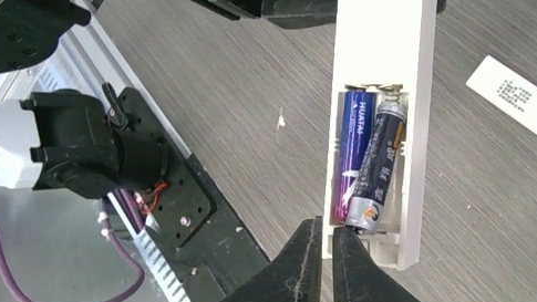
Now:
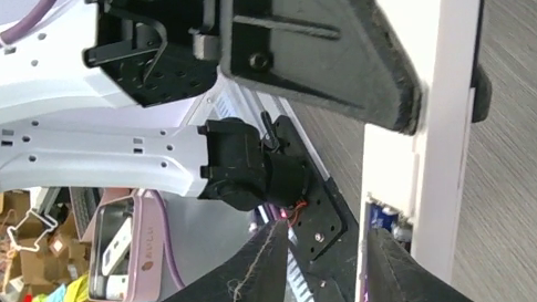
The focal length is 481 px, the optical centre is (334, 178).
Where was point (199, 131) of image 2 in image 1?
[23, 106]
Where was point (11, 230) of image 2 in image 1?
out of view
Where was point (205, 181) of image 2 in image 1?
[39, 166]
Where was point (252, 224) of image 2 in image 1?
[101, 213]
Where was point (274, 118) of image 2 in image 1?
[118, 91]
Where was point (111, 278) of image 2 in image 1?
out of view
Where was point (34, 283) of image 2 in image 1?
out of view
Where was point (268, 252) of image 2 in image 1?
on the gripper
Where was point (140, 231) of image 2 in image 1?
out of view
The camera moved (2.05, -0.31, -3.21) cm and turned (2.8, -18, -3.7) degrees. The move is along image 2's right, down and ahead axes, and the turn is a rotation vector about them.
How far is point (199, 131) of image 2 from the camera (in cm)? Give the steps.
Match in image 1: (23, 106)
Lens distortion: small
With the camera's turn undone = (23, 106) rotated by (-2.8, 18, 3.7) degrees = (211, 125)
Shift in x = 211 - 199 = 12 px
Pixels from centre = 211 - 334 = -123 px
Depth = (focal length * move right - pixels from centre * move ahead) / shift = (481 * 2.05 - (-123) * (-3.21)) / 12 = (986.05 - 394.83) / 12 = 591.22 / 12 = 49.3 cm
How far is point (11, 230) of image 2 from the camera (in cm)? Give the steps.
Match in image 1: out of view, so can't triangulate
Estimated depth: about 326.4 cm
